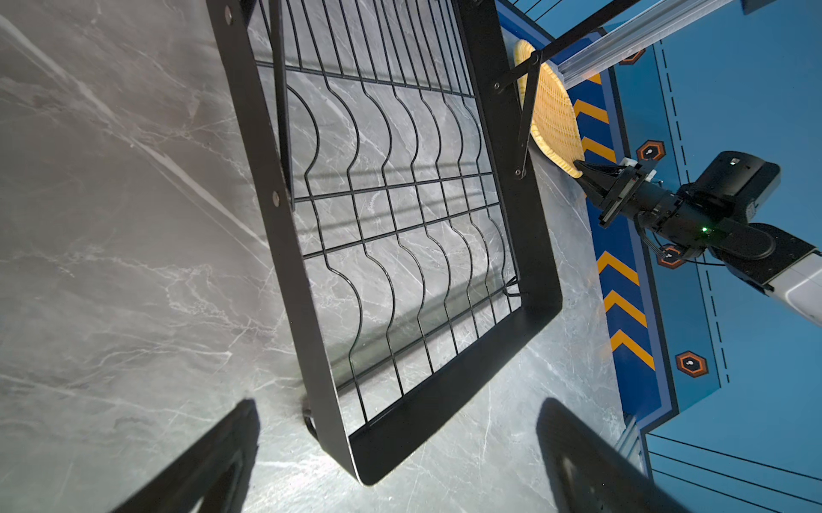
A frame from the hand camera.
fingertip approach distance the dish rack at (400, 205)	20 centimeters
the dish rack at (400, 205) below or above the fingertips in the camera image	above
